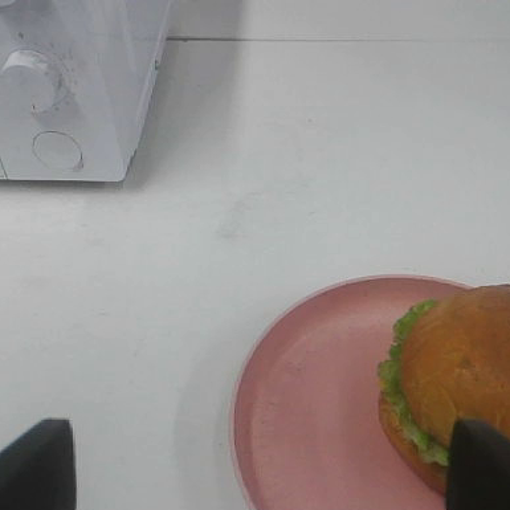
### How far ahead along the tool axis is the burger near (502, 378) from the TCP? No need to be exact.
7 inches.

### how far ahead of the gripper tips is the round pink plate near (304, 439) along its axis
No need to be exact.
9 inches.

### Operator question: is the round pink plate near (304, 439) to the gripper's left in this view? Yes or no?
No.

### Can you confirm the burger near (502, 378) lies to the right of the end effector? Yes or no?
Yes.

